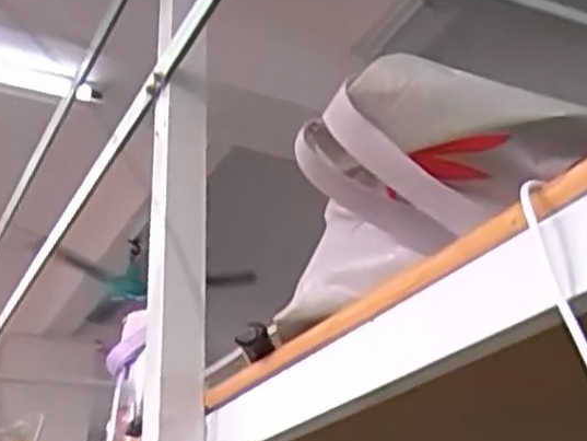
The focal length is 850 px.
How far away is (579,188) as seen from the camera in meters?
0.367

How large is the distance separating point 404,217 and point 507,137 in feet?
0.266

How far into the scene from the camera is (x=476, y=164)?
21.91 inches

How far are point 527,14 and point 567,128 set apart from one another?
715 mm

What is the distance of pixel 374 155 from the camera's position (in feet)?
1.630

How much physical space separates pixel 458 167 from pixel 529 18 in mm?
685

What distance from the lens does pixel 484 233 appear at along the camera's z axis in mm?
412

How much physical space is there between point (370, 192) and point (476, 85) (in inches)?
3.56

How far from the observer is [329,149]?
1.660ft

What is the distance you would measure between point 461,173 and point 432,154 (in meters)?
0.027

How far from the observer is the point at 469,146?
0.547m

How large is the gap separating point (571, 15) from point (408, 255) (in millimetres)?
741

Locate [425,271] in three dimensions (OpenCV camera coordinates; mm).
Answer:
(72, 28, 461)

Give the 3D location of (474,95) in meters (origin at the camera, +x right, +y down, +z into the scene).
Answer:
(0.112, -0.077, 0.526)

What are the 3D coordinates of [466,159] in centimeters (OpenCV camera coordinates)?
(11.3, -4.0, 55.6)

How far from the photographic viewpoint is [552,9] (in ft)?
3.770

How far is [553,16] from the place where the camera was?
1.162 meters

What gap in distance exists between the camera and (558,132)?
50.8cm
